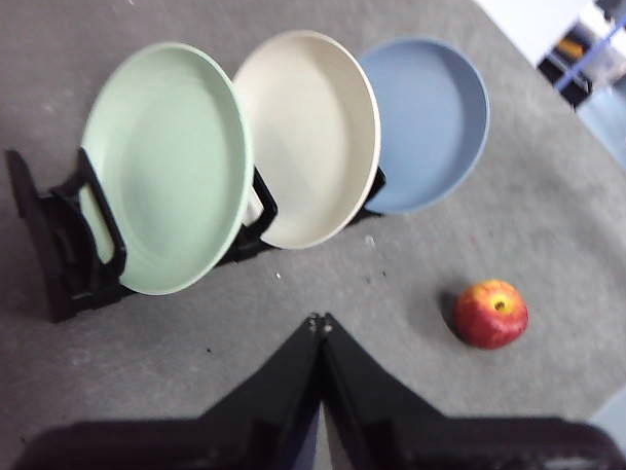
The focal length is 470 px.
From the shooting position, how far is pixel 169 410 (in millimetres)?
385

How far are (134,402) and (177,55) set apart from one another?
0.920ft

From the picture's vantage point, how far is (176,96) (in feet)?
1.308

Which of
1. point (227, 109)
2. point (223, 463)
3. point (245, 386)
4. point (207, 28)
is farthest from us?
point (207, 28)

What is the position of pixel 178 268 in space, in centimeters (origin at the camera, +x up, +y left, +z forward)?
(-2.8, 10.9, 38.0)

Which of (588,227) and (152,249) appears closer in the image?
(152,249)

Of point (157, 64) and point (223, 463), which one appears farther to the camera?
point (157, 64)

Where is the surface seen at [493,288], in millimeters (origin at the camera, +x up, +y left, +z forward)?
(-57, -194, 498)

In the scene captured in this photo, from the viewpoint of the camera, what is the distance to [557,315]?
0.605m

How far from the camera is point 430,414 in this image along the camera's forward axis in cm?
7.7

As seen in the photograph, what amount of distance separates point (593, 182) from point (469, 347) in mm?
469

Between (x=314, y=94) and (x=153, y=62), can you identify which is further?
(x=314, y=94)

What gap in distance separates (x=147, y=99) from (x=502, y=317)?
40.3 centimetres

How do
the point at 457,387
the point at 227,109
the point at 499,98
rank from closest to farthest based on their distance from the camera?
1. the point at 227,109
2. the point at 457,387
3. the point at 499,98

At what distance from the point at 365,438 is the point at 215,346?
0.373 m

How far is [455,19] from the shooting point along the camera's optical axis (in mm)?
938

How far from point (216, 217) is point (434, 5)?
79.2cm

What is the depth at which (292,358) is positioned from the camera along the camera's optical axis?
0.335ft

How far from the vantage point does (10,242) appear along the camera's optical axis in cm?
41.0

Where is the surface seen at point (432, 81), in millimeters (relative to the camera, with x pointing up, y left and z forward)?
(172, -134, 523)

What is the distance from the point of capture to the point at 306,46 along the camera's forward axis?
0.435 metres

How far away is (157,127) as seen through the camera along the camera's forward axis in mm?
414

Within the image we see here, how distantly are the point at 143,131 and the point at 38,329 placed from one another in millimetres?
188
